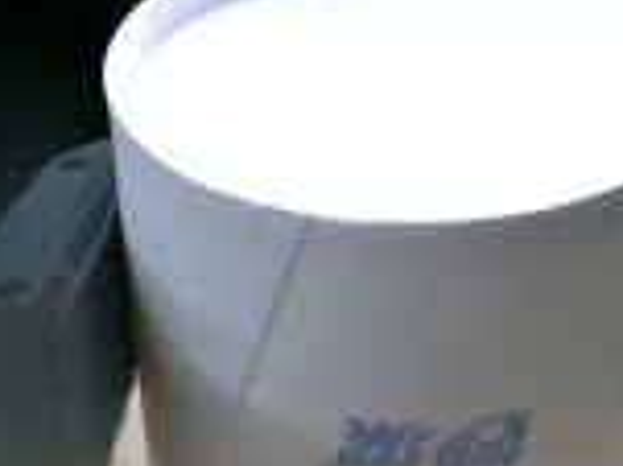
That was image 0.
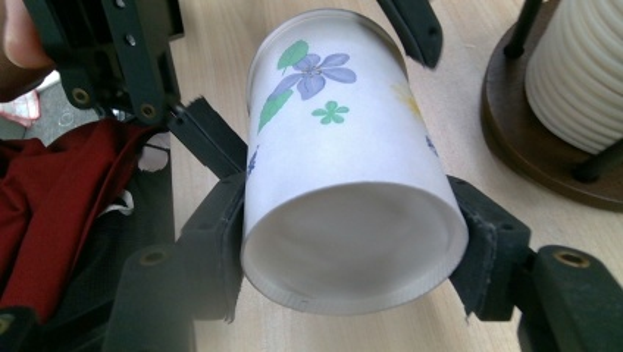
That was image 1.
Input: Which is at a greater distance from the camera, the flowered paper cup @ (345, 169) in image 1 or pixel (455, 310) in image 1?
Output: pixel (455, 310) in image 1
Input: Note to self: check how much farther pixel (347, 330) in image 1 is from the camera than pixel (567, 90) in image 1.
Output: That's about 3.3 cm.
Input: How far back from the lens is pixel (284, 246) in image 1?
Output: It's about 6.5 cm away.
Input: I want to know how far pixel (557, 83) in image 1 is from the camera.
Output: Close to 11.8 cm.
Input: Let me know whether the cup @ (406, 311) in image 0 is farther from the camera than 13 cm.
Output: No.
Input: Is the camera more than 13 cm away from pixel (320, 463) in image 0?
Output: No.
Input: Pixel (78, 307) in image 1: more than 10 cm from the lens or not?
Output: Yes.
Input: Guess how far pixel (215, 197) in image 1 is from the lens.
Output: Its depth is about 7.5 cm.
